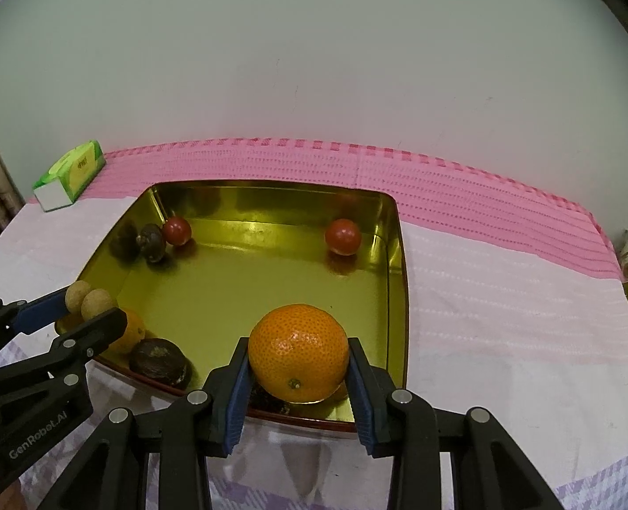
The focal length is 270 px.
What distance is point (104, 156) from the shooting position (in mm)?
433

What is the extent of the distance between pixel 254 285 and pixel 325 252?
0.067 meters

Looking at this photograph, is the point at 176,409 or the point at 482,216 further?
the point at 482,216

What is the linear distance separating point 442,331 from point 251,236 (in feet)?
0.603

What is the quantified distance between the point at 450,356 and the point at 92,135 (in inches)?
28.50

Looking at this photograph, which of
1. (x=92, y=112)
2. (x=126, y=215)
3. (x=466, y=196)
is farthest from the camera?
(x=92, y=112)

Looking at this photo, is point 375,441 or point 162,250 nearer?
point 375,441

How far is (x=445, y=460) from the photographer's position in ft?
0.393

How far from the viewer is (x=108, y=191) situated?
1.087ft

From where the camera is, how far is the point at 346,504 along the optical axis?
0.105m

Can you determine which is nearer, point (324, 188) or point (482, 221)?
point (324, 188)

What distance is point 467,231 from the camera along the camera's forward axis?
26.2 centimetres

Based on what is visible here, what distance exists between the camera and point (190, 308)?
0.647ft

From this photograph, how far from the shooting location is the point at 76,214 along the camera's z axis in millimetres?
300

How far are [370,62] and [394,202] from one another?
22.8 cm

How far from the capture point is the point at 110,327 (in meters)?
0.118

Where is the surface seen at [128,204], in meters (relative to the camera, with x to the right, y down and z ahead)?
(-0.245, -0.074, 0.299)

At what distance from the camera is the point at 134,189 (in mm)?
325

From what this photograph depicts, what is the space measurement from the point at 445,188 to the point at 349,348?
286mm

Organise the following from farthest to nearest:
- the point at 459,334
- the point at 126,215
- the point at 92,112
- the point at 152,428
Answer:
1. the point at 92,112
2. the point at 126,215
3. the point at 459,334
4. the point at 152,428

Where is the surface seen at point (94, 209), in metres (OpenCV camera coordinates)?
(-0.320, -0.076, 0.302)

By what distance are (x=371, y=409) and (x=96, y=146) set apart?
58.3cm

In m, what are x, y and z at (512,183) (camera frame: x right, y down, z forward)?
(0.305, -0.117, 0.328)
